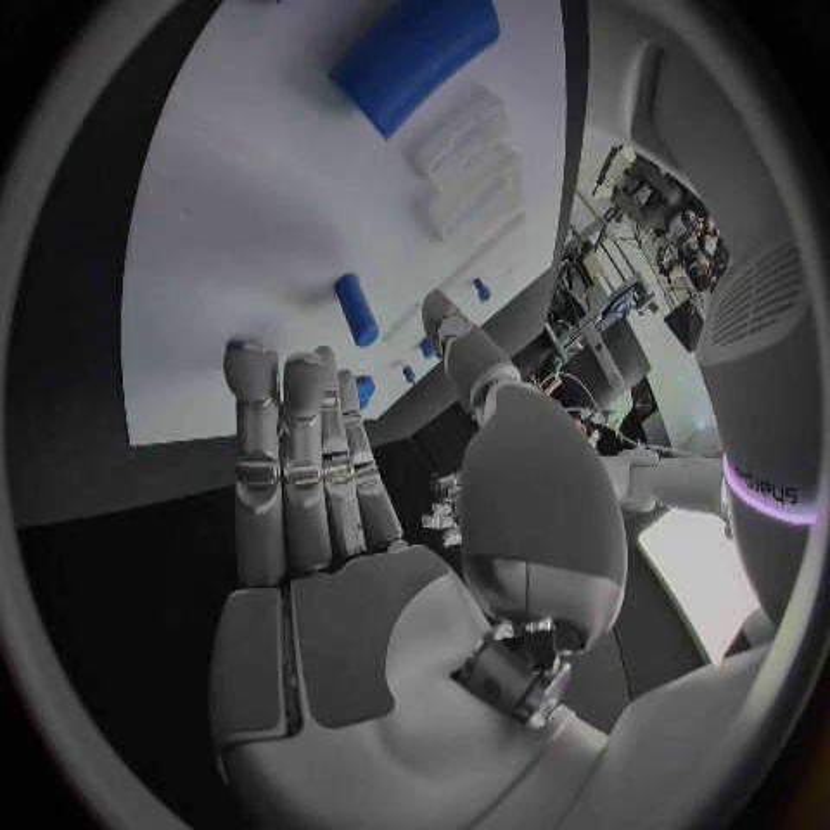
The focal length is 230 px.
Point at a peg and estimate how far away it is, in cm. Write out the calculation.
Pixel: (357, 310)
Edges: (342, 275), (370, 345)
Apparent span = √((370 − 342)² + (345 − 275)²) = 75 px
Actual span ≈ 4.6 cm
Distance = focal length × actual span / apparent span = 230 × 4.6 / 75 = 14.1 cm
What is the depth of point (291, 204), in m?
0.09
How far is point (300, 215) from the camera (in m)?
0.10
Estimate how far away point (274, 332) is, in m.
0.15
